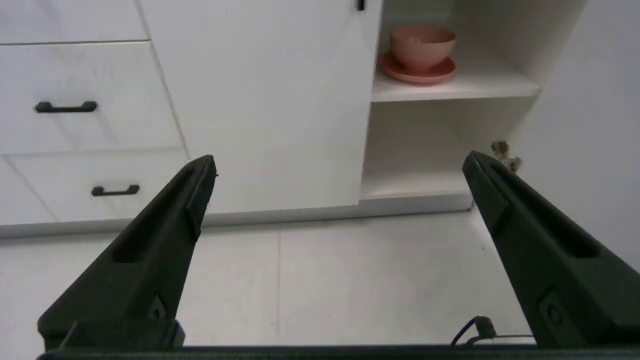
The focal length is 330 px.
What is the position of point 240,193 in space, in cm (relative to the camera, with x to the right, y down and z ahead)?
(-18.9, 2.1, 76.5)

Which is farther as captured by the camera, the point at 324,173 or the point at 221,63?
the point at 324,173

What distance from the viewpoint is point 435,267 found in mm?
820

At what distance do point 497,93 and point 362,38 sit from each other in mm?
335

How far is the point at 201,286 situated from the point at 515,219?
0.797 m

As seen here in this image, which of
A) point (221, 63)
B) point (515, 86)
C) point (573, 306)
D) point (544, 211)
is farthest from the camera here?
point (515, 86)

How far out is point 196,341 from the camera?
2.248ft

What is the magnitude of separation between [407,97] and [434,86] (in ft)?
0.231

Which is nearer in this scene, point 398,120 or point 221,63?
point 221,63

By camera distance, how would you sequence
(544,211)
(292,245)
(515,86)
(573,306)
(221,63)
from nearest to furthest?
(573,306) < (544,211) < (221,63) < (515,86) < (292,245)

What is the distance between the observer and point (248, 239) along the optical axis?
2.862ft

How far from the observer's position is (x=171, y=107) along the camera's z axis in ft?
2.020

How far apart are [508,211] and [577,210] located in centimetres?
71.1

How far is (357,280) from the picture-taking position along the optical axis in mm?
791

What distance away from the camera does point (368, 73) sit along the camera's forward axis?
597 millimetres

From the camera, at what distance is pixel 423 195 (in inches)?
33.85

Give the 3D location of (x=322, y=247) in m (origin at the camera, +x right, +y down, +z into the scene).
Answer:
(0.004, 0.165, 0.856)

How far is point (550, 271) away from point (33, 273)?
1076 mm

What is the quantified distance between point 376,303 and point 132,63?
0.690 metres

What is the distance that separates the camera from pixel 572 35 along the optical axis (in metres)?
0.604

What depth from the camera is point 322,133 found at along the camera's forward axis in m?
0.674

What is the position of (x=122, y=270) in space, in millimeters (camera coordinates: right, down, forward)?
(-46, 20, 75)

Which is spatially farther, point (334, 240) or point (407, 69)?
point (334, 240)
